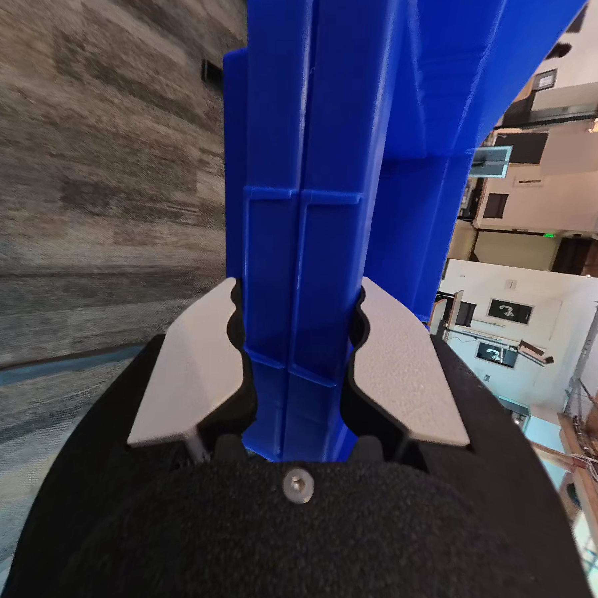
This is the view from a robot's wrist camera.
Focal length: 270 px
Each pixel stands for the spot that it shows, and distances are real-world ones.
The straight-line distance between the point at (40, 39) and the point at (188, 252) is 31.5 inches.
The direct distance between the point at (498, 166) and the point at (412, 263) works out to 92.7 inches.
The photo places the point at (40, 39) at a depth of 31.8 inches.
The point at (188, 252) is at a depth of 52.8 inches.
